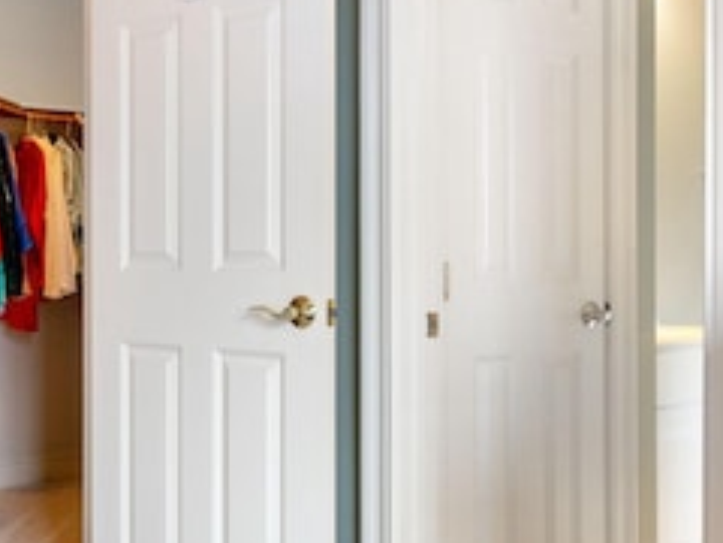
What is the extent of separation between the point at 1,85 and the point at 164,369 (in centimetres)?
296

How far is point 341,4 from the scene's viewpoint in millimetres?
2550

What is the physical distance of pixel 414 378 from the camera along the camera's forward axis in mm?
2408

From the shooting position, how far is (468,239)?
2670 mm

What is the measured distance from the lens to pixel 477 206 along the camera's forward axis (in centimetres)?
269

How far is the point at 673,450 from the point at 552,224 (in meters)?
0.95

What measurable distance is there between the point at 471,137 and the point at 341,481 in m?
0.92

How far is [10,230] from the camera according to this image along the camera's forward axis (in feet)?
12.1

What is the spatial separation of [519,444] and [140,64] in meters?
1.40

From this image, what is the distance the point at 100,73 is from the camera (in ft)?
8.41

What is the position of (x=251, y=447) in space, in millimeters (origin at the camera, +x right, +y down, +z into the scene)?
(-254, 399, 2309)

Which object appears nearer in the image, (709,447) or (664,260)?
(709,447)

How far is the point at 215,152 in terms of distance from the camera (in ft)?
7.74

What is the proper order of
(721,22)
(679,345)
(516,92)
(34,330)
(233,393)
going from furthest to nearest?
(34,330) > (679,345) > (516,92) > (233,393) > (721,22)

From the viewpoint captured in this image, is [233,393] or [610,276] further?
[610,276]

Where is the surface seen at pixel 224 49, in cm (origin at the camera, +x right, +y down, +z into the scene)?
(-32, -51, 234)

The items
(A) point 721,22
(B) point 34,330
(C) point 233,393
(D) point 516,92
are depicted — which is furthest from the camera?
(B) point 34,330

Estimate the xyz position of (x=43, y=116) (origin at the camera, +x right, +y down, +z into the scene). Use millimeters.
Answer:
(-1516, -744, 4696)

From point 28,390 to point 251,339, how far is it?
3.00 m

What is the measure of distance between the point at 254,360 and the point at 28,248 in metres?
1.94

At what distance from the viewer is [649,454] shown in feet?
10.4

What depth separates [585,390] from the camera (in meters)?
2.97

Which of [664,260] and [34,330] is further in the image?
[34,330]
